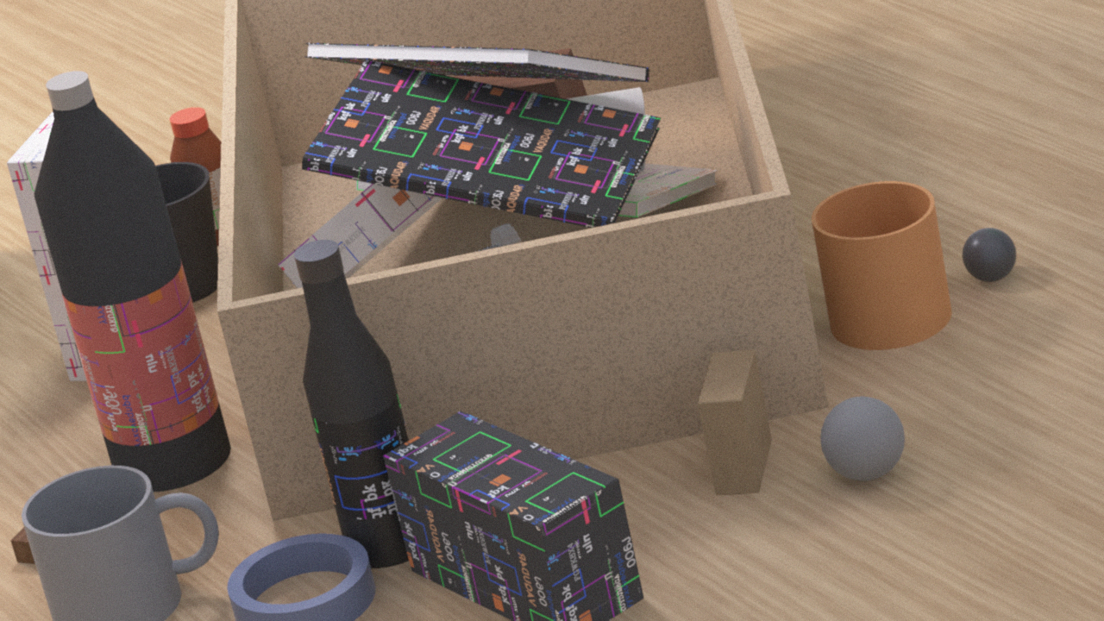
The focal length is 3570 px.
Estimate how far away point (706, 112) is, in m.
2.979
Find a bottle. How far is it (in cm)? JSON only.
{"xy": [127, 294], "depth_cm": 251.7}
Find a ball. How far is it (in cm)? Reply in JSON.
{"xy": [862, 438], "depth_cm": 238.2}
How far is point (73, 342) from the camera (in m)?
2.753
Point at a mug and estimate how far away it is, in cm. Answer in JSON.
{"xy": [881, 265], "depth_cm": 253.9}
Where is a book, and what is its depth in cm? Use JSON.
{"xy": [484, 145], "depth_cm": 265.9}
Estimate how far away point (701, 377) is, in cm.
249.5
